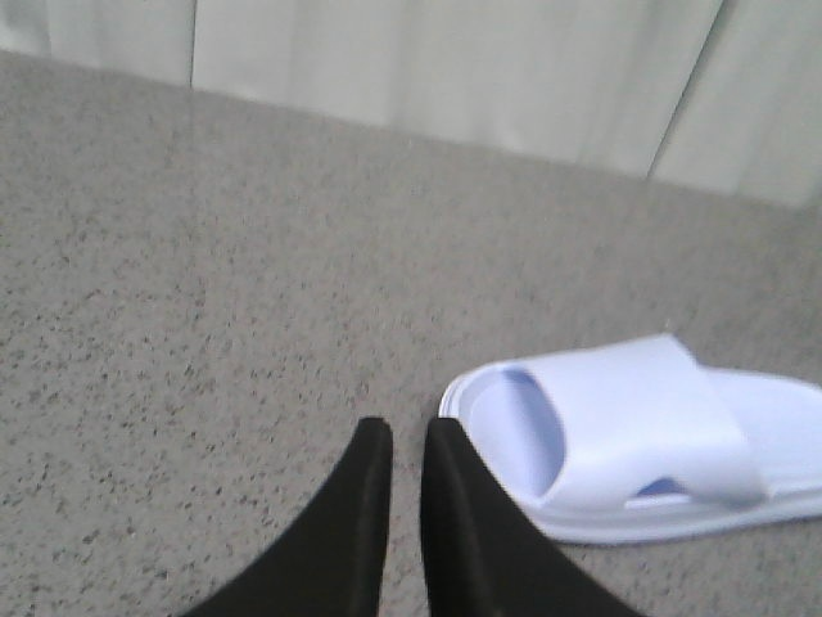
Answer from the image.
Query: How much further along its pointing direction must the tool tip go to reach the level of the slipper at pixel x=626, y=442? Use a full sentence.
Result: The along-axis distance from the fingertips to the slipper at pixel x=626, y=442 works out to 12.9 cm.
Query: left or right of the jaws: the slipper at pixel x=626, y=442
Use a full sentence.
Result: In the photo, the slipper at pixel x=626, y=442 is found to the right of the gripper.
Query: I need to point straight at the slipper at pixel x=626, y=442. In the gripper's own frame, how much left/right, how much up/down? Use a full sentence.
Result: The alignment correction needed for the slipper at pixel x=626, y=442 in the gripper frame is 9.2 cm right and 8.5 cm down.
